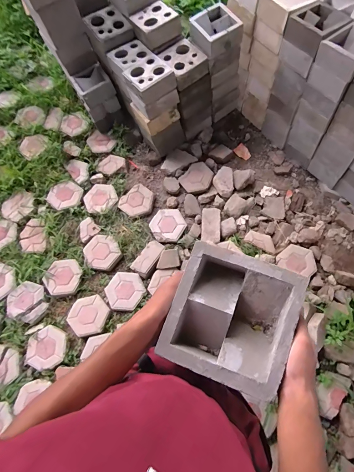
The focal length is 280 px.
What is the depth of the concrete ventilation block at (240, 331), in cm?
46.8
